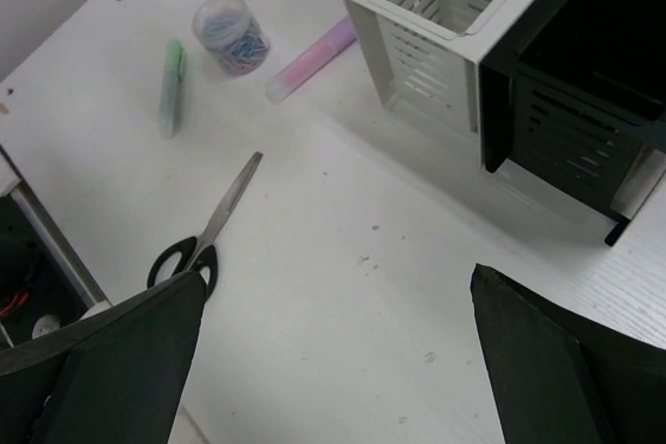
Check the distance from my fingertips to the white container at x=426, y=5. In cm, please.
My estimate: 27.8 centimeters.
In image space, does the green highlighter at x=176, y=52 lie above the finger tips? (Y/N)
Y.
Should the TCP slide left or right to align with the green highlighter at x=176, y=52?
I'm going with left.
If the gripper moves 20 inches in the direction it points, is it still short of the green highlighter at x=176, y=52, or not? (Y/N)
N.
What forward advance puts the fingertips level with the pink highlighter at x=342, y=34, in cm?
About 33.6 centimeters, forward only.
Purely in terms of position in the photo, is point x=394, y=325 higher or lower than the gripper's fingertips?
Point x=394, y=325 is lower in the photo.
